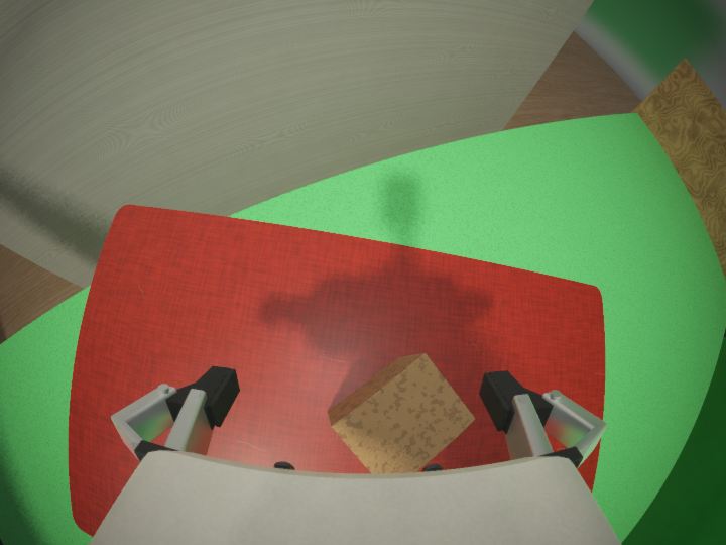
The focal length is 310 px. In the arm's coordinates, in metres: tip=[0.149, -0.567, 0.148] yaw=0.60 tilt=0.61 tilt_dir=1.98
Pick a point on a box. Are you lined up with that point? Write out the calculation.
Box: at (400, 417)
Spot straight below the gripper: (340, 379)
Error right in the picture ≈ 0.030 m
Error up in the picture ≈ -0.020 m
Picture right, in the arm's axes = (cos(yaw), sin(yaw)) = (cos(0.60), sin(0.60)) = (0.825, 0.565)
Picture up, in the arm's axes = (-sin(yaw), cos(yaw)) = (-0.565, 0.825)
Move = error right × picture right + error up × picture up = 0.030 × (0.825, 0.565) + (-0.020) × (-0.565, 0.825) = (0.036, 0.000) m
Target = tip + move = (0.149, -0.567) + (0.036, 0.000) = (0.185, -0.567) m
Length of the move = √(0.036² + 0.000²) = 0.036 m
Lined up (within 0.02 m)? 0.036 ≥ 0.02, so no
